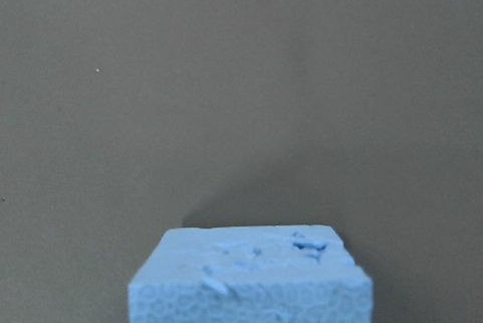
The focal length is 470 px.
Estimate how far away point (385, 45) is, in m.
0.18
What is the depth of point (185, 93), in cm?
18.3
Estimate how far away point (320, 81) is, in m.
0.18
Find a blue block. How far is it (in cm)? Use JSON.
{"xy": [259, 287], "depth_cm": 11.6}
